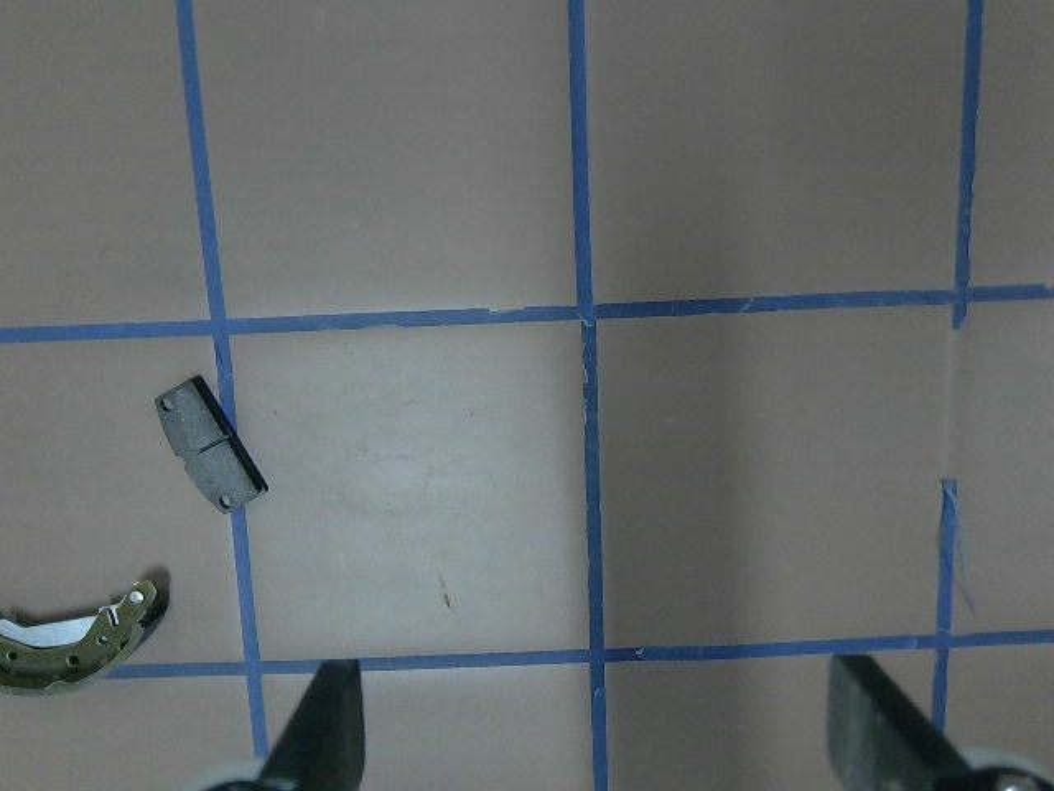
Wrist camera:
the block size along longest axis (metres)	0.09
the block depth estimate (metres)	0.50
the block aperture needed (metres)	0.04
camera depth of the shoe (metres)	0.51
